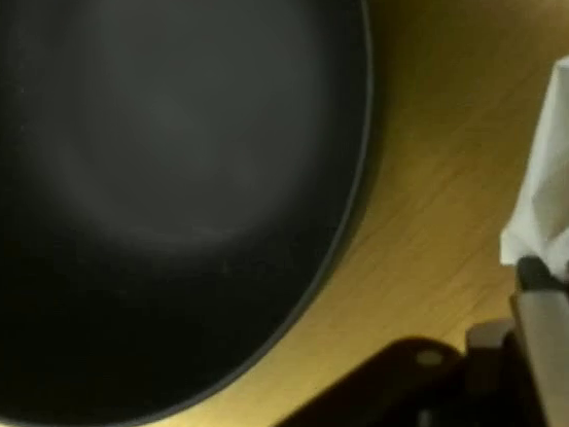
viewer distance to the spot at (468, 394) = 0.12 m
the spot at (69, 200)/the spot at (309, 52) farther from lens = the spot at (69, 200)
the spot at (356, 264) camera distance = 0.23 m
